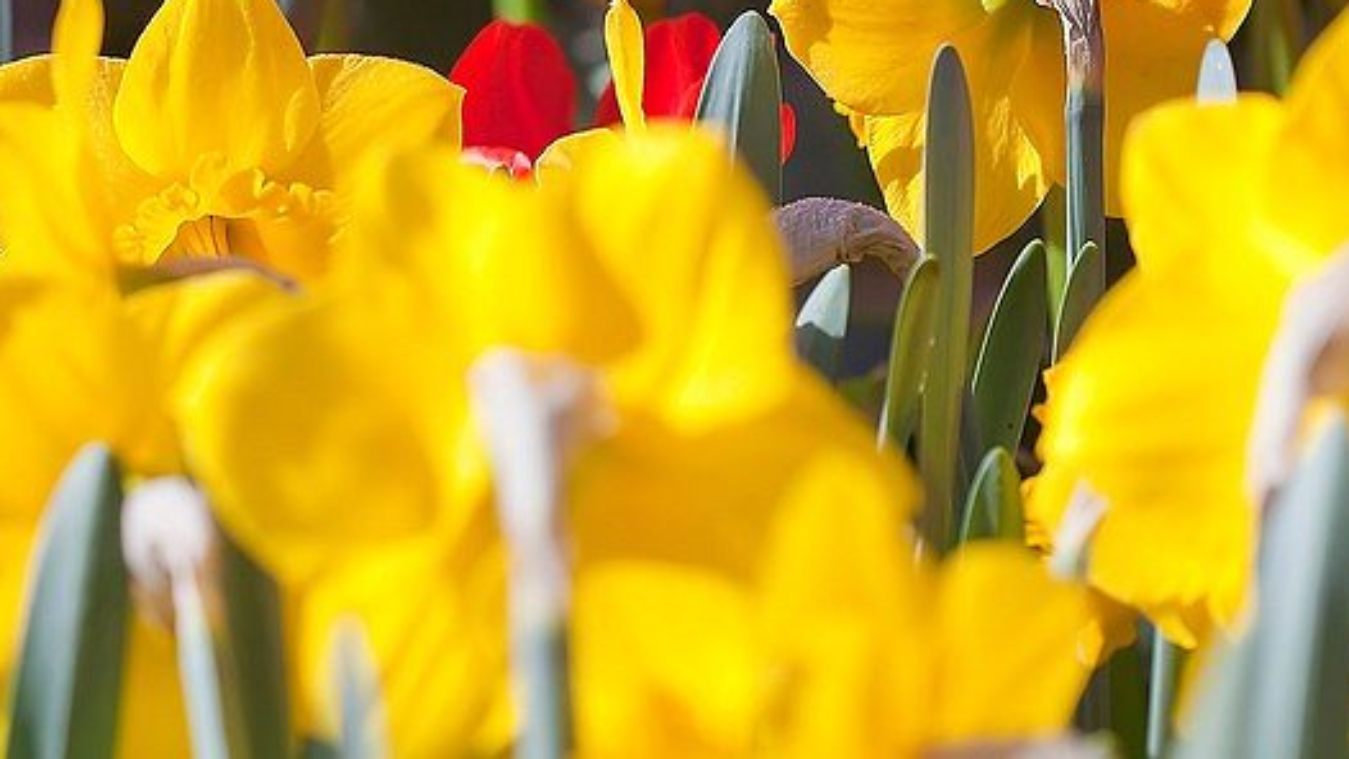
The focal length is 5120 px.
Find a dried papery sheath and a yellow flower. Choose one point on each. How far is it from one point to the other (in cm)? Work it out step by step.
Dried papery sheath: at (1329, 342), depth ≈ 52.1 cm
Yellow flower: at (550, 301), depth ≈ 50.8 cm
Difference across the image ≈ 8.0 cm
Depth difference = 52.1 - 50.8 = 1.3 cm
Distance = sqrt(difference across the image^2 + depth difference^2) = sqrt(8.0^2 + 1.3^2) = 8.1 cm
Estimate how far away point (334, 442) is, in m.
0.509
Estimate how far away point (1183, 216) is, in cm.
53.6
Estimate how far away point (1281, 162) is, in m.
0.531
